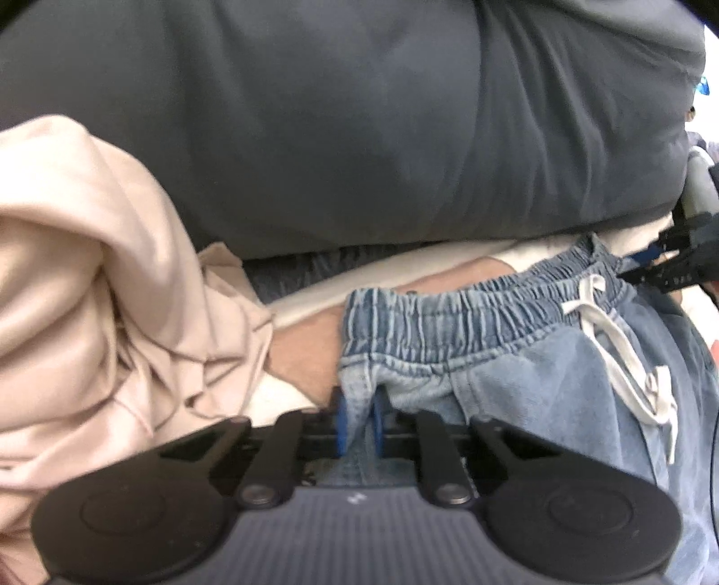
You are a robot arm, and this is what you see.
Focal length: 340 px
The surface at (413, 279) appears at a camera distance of 242 millimeters.
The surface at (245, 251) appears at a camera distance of 180 millimeters.
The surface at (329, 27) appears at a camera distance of 94 millimeters.
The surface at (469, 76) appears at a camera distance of 139 millimeters.
